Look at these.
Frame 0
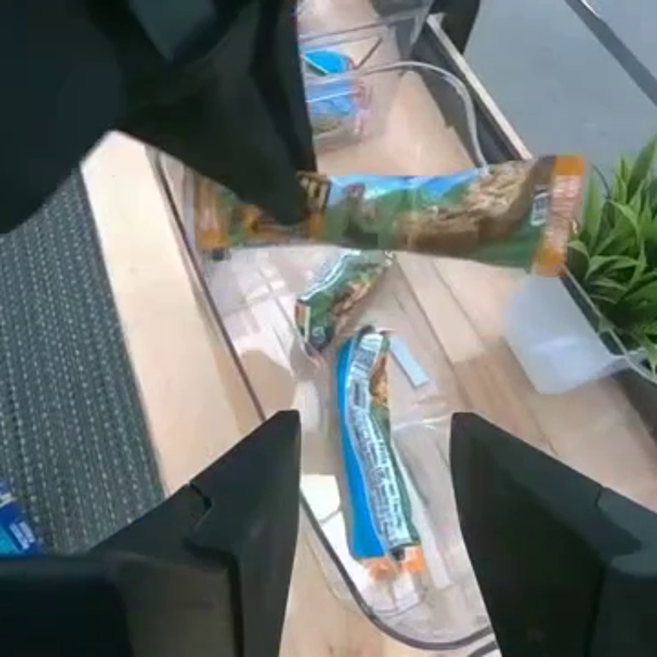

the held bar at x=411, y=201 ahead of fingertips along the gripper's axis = 10.1 centimetres.
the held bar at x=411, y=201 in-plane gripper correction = Right: 1.9 centimetres / up: 2.7 centimetres.
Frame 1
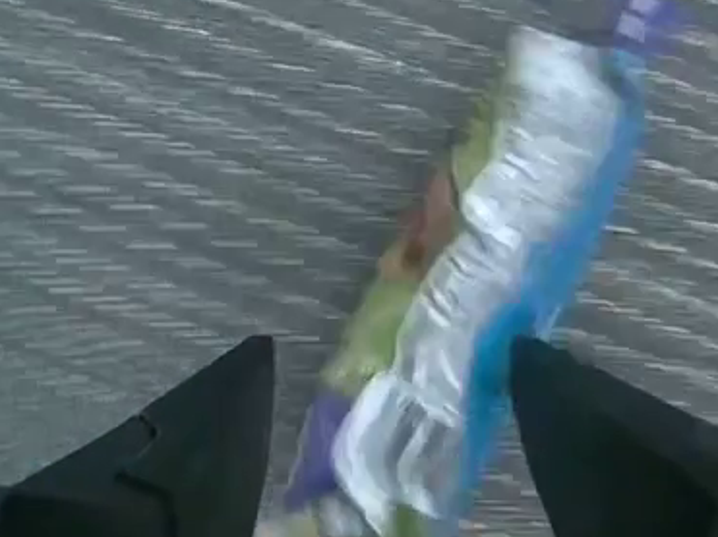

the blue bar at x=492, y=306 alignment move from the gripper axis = Right: 1.5 centimetres / up: 1.1 centimetres.
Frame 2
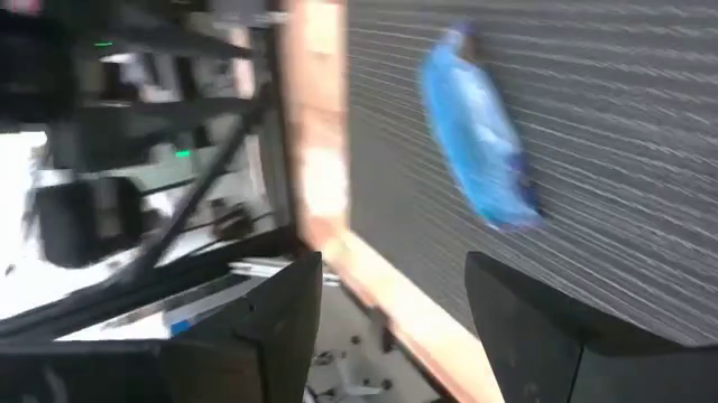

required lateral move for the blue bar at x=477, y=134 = Right.
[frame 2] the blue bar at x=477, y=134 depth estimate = 20.2 centimetres.
